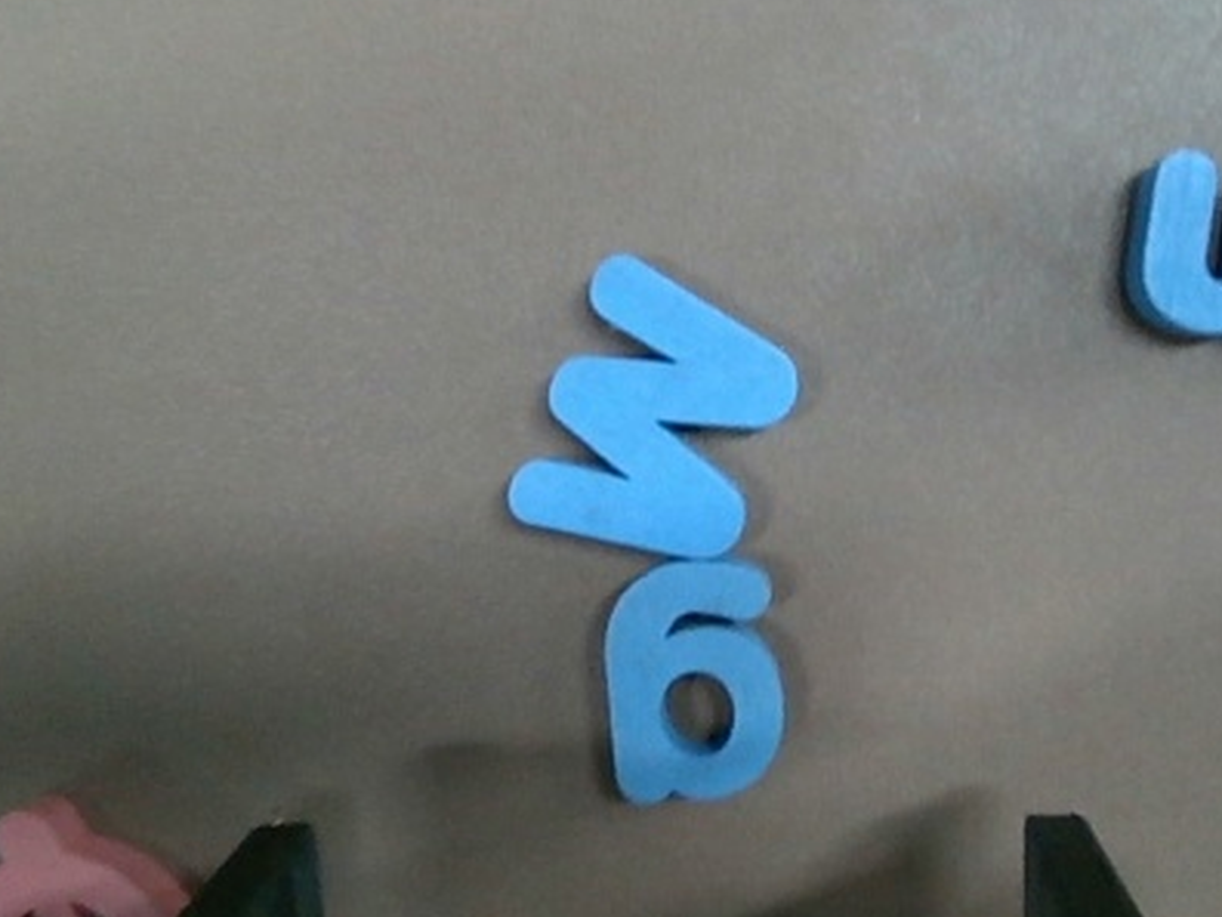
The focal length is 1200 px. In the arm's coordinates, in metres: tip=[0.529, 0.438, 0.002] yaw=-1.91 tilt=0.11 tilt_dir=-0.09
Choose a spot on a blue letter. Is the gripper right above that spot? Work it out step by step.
Blue letter: pixel (661, 643)
Going straight down, the gripper lands at: (678, 818)
Offset right in the image: about -0.001 m
Offset up in the image: about 0.026 m
Image right, in the arm's axes = (cos(yaw), sin(yaw)) = (cos(-1.91), sin(-1.91)) = (-0.333, -0.943)
Image up, in the arm's axes = (-sin(yaw), cos(yaw)) = (0.943, -0.333)
Move = offset right * image right + offset up * image up = -0.001 * (-0.333, -0.943) + 0.026 * (0.943, -0.333) = (0.025, -0.008) m
Goal = tip + move = (0.529, 0.438) + (0.025, -0.008) = (0.554, 0.430) m
Length of the move = sqrt(0.025^2 + (-0.008)^2) = 0.026 m
Lined up (within 0.02 m)? 0.026 >= 0.02, so no
